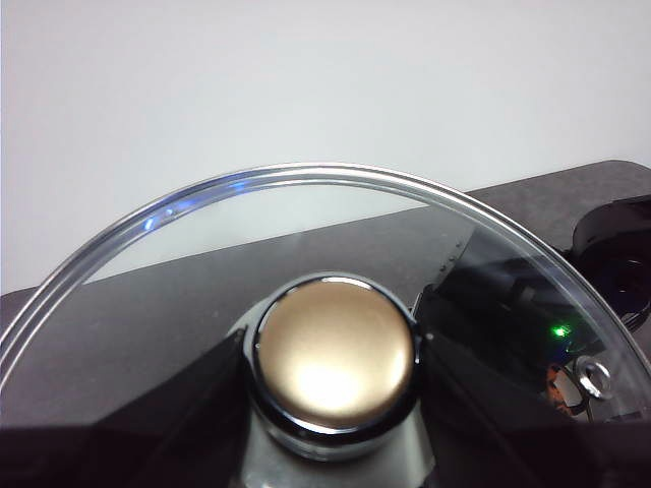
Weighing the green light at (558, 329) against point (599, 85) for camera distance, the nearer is the green light at (558, 329).
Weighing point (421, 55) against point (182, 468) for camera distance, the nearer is point (182, 468).
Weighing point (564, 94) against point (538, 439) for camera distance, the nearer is point (538, 439).
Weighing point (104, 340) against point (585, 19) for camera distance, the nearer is point (104, 340).
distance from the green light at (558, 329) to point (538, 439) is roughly 162 mm
